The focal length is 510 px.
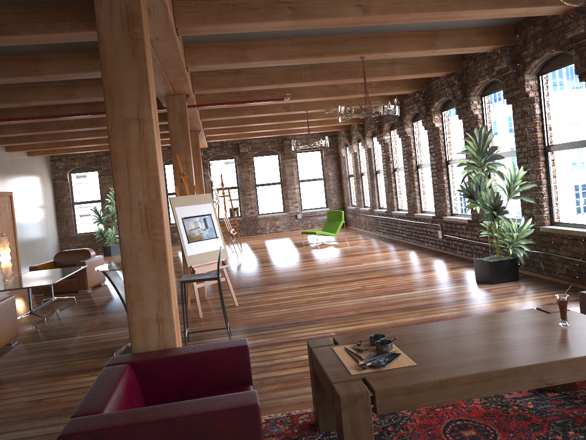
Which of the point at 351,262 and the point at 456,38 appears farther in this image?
the point at 351,262

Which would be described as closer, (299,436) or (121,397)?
(121,397)

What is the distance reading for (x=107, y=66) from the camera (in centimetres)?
321

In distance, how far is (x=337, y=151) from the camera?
17335mm

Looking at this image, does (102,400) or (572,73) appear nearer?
(102,400)

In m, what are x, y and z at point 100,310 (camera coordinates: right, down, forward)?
(-2.85, 1.69, 7.50)

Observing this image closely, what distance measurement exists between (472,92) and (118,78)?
6296 millimetres

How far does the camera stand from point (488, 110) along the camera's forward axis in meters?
8.04

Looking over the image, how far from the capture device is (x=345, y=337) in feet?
10.6

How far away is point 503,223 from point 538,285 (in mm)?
995

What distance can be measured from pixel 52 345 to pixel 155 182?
145 inches

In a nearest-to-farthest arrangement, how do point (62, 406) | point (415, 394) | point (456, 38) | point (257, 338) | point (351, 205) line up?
1. point (415, 394)
2. point (62, 406)
3. point (257, 338)
4. point (456, 38)
5. point (351, 205)

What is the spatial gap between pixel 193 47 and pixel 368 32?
7.24 feet

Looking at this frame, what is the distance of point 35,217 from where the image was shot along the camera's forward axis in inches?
561

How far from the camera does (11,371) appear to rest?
16.5 ft

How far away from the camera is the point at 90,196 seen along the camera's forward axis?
53.9 feet

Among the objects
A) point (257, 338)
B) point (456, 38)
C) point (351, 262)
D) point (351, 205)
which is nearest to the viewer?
point (257, 338)

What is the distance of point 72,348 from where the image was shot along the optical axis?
5.62 metres

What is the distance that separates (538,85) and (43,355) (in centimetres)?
683

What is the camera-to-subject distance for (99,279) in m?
9.78

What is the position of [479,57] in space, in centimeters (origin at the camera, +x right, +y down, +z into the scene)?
(283, -211, 768)

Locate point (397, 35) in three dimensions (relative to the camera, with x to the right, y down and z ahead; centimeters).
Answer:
(135, -208, 653)

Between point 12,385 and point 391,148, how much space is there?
32.1 feet
